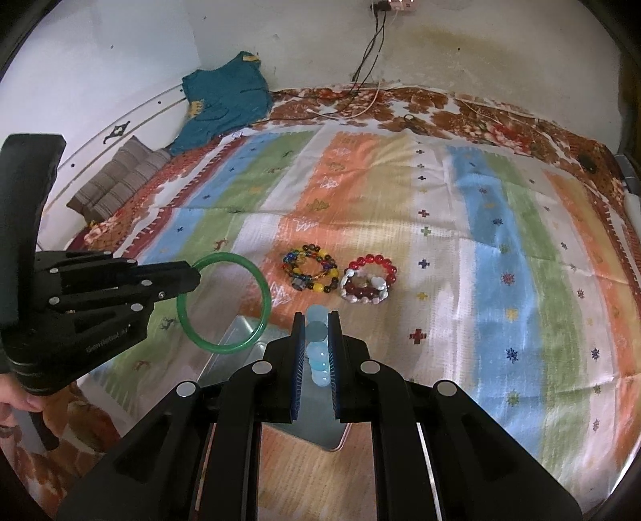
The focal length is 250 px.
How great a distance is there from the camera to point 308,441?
20.3 cm

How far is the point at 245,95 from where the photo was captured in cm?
81.4

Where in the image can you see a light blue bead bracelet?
(319,361)

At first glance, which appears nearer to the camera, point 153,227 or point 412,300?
point 412,300

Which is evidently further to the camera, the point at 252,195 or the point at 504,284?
the point at 252,195

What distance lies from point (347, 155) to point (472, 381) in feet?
1.709

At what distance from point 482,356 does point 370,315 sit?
0.154m

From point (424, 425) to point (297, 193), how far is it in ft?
1.505

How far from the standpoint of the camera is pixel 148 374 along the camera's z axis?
0.246 metres

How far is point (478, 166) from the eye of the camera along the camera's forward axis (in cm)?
48.3

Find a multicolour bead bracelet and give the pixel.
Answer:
(311, 271)

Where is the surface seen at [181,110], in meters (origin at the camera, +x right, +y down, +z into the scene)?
(-0.664, -0.731, 0.875)

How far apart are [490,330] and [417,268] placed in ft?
0.448

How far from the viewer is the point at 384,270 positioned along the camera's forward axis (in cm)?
33.6

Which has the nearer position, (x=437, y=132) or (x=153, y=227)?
(x=153, y=227)

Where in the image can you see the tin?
(236,337)

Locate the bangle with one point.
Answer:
[263,297]

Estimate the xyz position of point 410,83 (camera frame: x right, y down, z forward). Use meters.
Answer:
(0.361, -0.720, 0.748)

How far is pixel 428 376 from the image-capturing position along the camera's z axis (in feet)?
0.738

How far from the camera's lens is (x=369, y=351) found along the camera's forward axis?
0.875 ft

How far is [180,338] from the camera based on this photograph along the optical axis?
287 millimetres
